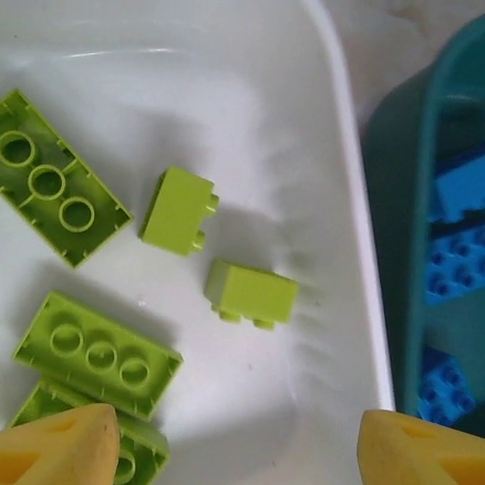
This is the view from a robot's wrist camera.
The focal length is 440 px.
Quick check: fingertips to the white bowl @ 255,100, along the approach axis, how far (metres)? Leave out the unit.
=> 0.139
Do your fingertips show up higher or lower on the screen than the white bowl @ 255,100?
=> lower
